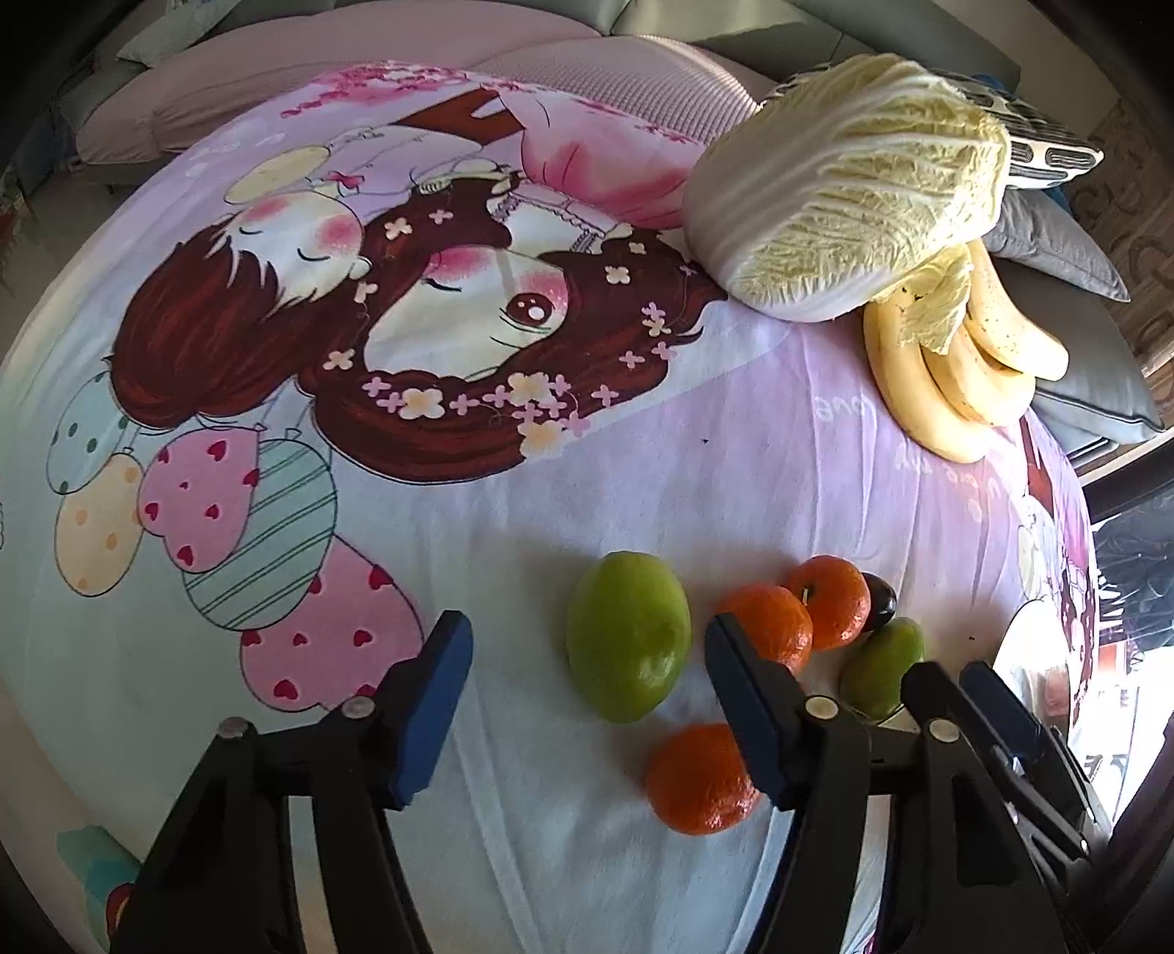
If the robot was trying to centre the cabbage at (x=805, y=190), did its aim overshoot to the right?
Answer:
No.
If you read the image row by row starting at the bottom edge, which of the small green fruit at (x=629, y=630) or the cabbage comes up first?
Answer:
The small green fruit.
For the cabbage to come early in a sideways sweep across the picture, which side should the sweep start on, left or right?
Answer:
Right.
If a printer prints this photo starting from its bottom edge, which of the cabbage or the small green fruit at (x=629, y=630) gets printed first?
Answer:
The small green fruit.
